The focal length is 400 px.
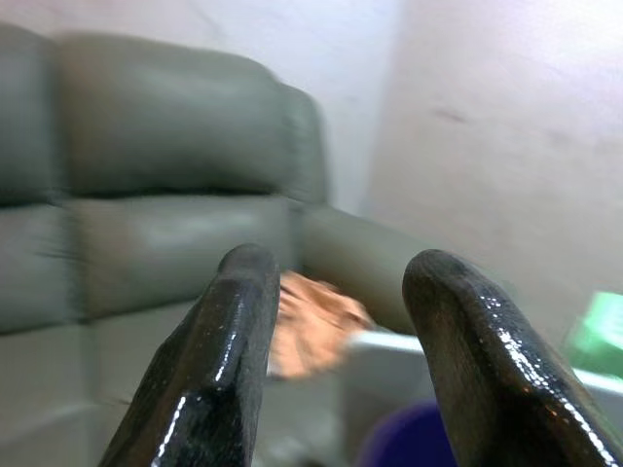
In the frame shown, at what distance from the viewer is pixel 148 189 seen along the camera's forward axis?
881mm

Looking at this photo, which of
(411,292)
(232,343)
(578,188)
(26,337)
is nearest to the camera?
(232,343)

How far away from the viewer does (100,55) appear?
31.83 inches

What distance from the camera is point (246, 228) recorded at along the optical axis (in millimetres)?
961

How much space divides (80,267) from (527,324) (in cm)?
91.5

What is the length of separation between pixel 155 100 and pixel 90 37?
0.190 m

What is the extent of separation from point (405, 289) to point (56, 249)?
0.892 metres

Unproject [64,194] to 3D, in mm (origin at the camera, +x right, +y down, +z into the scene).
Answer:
(-527, -85, 820)

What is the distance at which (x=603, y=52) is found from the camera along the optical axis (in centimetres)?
90.6

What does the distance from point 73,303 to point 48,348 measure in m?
0.098

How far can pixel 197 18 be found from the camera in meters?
1.077

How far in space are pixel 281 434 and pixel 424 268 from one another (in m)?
0.542

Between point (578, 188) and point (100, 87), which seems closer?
point (100, 87)

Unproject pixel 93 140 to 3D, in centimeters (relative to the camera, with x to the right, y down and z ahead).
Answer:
(-45.7, -19.4, 80.5)

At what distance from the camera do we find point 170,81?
2.789 ft

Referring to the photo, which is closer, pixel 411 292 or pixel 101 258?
pixel 411 292

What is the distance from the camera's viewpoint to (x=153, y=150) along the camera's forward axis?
84.4 centimetres

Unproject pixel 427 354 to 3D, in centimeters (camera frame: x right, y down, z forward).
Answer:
(2.6, 2.8, 9.1)

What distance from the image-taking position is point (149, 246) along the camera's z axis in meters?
0.839

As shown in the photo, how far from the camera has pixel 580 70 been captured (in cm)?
94.8

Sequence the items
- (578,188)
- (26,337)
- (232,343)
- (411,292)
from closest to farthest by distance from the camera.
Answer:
(232,343) < (411,292) < (26,337) < (578,188)

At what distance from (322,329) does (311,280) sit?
0.158 meters

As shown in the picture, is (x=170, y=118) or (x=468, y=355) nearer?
(x=468, y=355)
